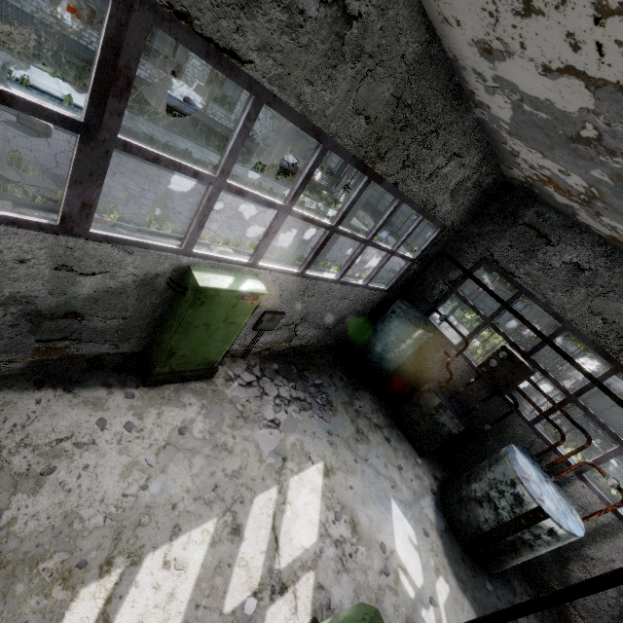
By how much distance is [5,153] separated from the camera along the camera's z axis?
8.30m

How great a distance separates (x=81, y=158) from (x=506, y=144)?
7082 mm

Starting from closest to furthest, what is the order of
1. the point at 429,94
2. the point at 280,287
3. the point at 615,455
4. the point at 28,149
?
the point at 429,94 < the point at 280,287 < the point at 615,455 < the point at 28,149

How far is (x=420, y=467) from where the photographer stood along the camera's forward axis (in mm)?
8562

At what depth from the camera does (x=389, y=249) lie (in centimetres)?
791

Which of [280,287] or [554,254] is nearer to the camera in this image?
[280,287]

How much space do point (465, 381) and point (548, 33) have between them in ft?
26.6

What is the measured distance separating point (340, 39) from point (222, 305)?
3902mm

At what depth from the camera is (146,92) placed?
18.4 meters

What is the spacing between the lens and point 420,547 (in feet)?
21.6

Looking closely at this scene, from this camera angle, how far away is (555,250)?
7.88 m

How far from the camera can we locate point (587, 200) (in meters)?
5.79

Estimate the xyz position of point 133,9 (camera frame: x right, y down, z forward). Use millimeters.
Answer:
(-1504, -2558, 2637)

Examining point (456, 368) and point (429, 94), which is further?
point (456, 368)

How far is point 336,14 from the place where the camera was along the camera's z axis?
3.43 meters

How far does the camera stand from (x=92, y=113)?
9.77 feet

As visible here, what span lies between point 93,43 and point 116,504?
2617 centimetres

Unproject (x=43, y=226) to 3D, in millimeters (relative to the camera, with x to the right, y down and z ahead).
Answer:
(-2958, -939, 3436)

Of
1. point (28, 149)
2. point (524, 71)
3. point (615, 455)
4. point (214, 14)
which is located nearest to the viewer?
point (214, 14)

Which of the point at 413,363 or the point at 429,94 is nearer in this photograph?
the point at 429,94

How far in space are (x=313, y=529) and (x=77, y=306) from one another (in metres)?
5.28

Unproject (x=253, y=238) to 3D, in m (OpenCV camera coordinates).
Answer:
(-2.60, -3.30, 13.97)

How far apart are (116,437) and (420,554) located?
6.32m
